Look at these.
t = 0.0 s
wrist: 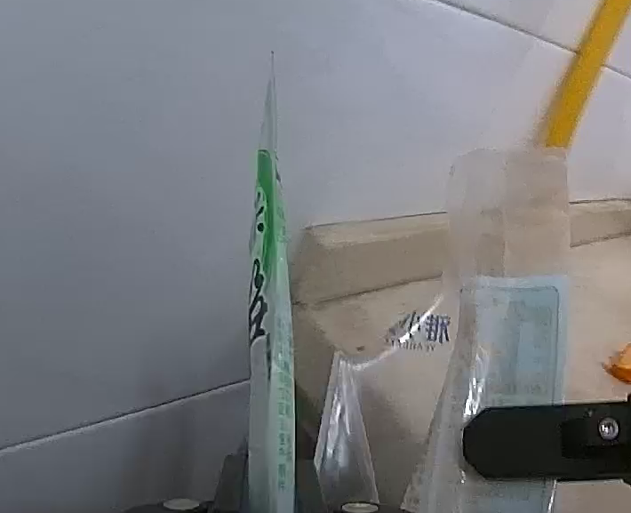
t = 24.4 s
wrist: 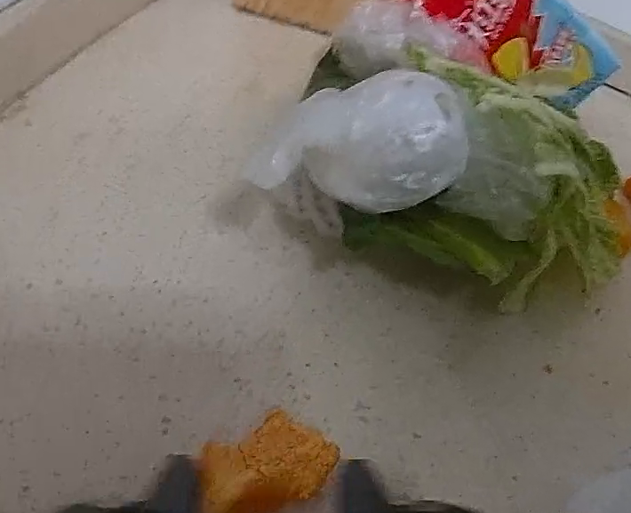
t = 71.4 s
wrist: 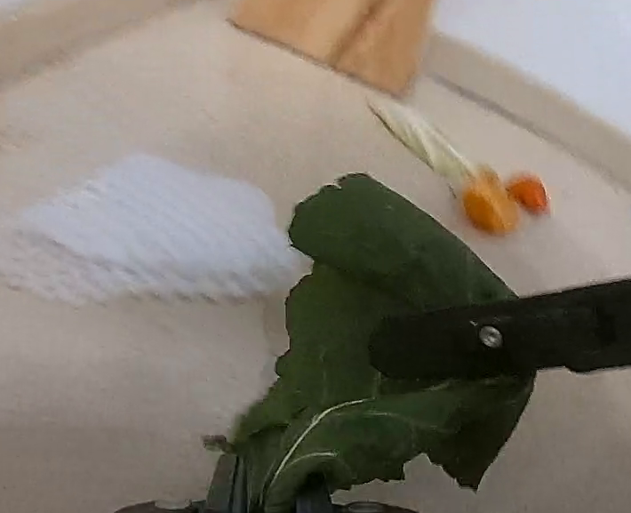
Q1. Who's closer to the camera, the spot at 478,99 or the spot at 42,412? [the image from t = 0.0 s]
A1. The spot at 42,412.

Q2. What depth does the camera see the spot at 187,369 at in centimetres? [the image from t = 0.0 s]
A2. About 34.4 cm.

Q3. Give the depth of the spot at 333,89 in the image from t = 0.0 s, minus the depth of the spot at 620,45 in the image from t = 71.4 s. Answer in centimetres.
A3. -23.8 cm.

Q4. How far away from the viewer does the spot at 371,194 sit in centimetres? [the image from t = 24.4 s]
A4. About 18.9 cm.

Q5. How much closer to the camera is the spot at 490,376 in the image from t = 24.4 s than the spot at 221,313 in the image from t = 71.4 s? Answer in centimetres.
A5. 5.1 cm.

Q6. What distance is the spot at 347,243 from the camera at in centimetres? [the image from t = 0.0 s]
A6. About 34.1 cm.

